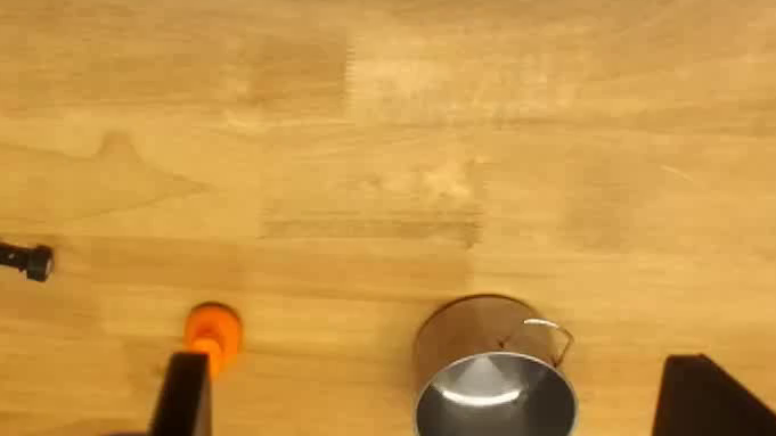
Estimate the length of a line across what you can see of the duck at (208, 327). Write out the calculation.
Actual size ≈ 4.5 cm
Edge pixels: (190, 310), (238, 357)
Apparent size = √((238 - 190)² + (357 - 310)²) = 67 px
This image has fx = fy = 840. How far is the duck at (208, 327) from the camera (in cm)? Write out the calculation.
Depth = focal length × actual size / apparent size = 840 × 4.5 / 67 = 56.4 cm
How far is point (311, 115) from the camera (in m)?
0.479
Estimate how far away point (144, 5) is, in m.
0.455
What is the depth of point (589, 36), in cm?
43.9
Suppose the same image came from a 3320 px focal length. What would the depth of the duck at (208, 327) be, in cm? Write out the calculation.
Depth = focal length × actual size / apparent size = 3320 × 4.5 / 67 = 223.0 cm
